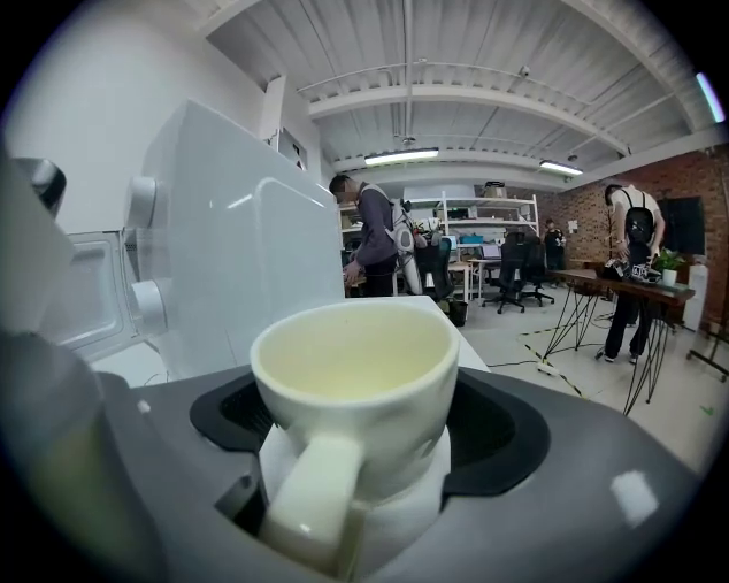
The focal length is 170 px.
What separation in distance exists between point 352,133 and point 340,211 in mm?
1275

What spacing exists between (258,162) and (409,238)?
1.171 meters

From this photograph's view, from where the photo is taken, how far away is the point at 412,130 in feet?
6.318

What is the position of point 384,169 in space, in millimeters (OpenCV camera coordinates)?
(394, -2362, 2917)

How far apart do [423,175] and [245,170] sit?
3651 millimetres

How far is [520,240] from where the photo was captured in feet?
5.654

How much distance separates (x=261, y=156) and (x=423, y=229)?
1580 mm

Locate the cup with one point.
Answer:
[353,388]

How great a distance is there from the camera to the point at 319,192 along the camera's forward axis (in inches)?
10.13

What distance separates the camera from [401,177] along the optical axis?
9.572ft

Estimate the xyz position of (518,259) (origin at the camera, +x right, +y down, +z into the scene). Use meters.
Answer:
(2.023, -0.403, 1.822)

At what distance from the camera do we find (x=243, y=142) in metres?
0.099

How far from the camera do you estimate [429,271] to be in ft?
5.447

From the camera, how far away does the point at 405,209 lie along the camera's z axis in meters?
1.202

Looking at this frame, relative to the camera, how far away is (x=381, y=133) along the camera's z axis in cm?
203.6
